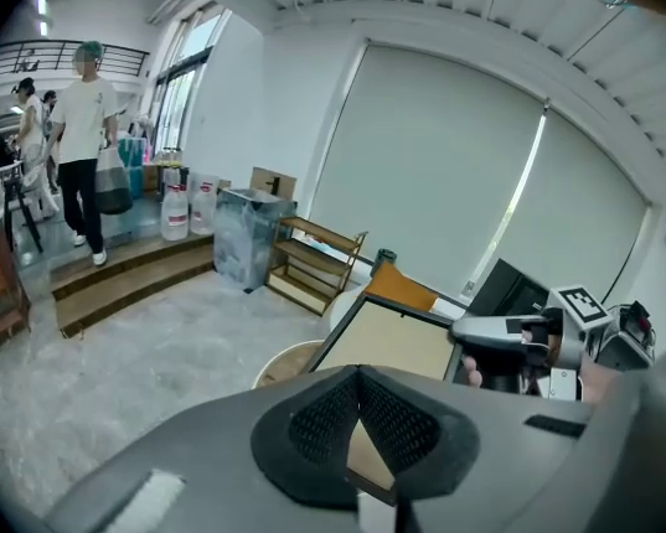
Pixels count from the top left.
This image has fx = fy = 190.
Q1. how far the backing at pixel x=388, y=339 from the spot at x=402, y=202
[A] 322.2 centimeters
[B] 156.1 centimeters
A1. [B]

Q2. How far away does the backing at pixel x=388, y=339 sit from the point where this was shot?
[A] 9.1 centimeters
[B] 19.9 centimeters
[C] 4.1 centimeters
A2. [B]

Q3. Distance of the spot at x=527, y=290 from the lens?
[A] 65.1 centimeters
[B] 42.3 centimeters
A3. [A]

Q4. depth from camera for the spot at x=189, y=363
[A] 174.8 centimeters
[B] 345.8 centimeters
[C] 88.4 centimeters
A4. [C]

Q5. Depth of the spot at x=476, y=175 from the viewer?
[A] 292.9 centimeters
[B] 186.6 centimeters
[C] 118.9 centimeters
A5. [C]

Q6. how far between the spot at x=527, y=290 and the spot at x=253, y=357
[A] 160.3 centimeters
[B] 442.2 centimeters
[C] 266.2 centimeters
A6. [A]

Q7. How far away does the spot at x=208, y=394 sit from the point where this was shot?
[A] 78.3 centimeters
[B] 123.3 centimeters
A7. [A]

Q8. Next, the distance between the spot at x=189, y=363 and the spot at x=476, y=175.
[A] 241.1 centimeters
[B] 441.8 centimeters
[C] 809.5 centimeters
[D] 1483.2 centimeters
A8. [A]

